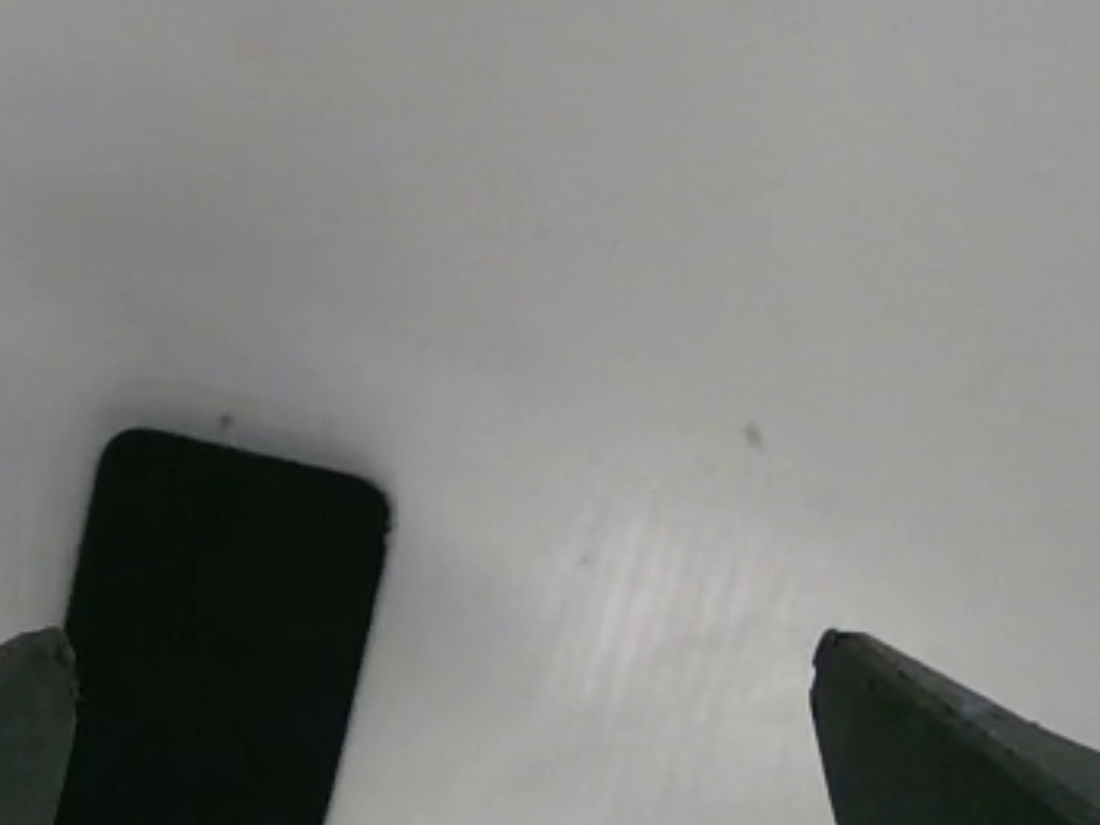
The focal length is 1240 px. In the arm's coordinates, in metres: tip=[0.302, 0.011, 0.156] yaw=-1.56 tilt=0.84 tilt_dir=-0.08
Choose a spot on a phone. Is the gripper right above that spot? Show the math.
Phone: pixel (229, 564)
Going straight down, the gripper lands at: (391, 554)
Offset right in the image ≈ -0.038 m
Offset up in the image ≈ -0.002 m
Image right, in the arm's axes = (cos(yaw), sin(yaw)) = (cos(-1.56), sin(-1.56)) = (0.011, -1.000)
Image up, in the arm's axes = (-sin(yaw), cos(yaw)) = (1.000, 0.011)
Move = offset right × image right + offset up × image up = -0.038 × (0.011, -1.000) + (-0.002) × (1.000, 0.011) = (-0.002, 0.038) m
Goal = tip + move = (0.302, 0.011) + (-0.002, 0.038) = (0.300, 0.049) m
Length of the move = √((-0.002)² + 0.038²) = 0.038 m
Lined up (within 0.02 m)? 0.038 ≥ 0.02, so no
